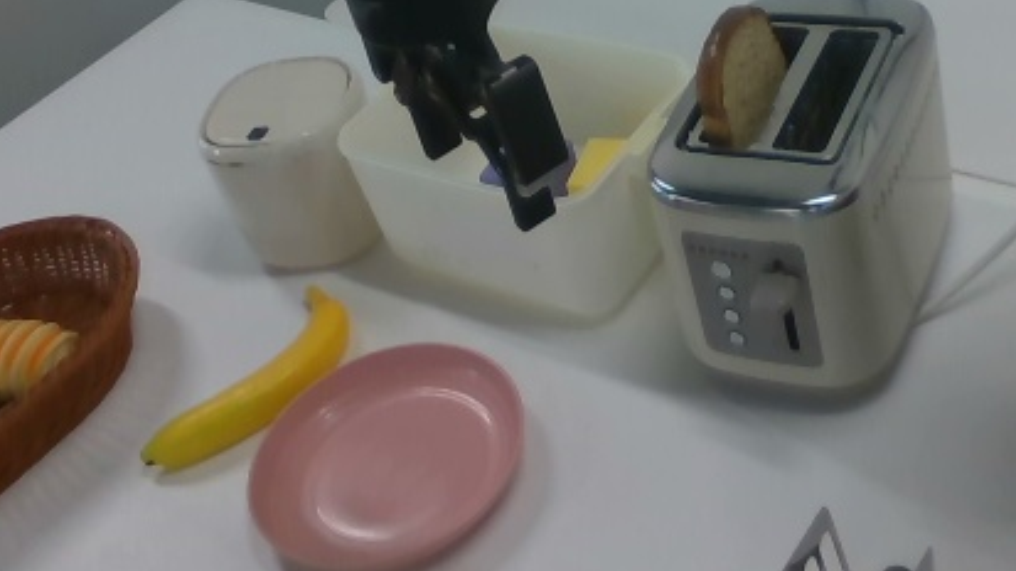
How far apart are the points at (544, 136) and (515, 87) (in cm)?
3.6
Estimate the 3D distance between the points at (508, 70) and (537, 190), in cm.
7.6
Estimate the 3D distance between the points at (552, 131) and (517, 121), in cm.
2.1
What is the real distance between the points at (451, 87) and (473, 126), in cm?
2.2
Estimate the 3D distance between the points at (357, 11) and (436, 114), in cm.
12.5
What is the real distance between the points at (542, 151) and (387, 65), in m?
0.129
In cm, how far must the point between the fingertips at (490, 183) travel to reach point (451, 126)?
4.6
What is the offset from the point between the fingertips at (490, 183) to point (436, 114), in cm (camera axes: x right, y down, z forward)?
-3.0, -3.6, 1.8
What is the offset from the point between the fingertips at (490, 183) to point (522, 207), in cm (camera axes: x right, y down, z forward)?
1.9, 0.8, -4.8
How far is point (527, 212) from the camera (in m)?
0.744
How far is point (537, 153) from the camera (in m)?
0.712
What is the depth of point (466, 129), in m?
0.722
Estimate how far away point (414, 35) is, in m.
0.692
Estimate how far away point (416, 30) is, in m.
0.690
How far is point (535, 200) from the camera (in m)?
0.737
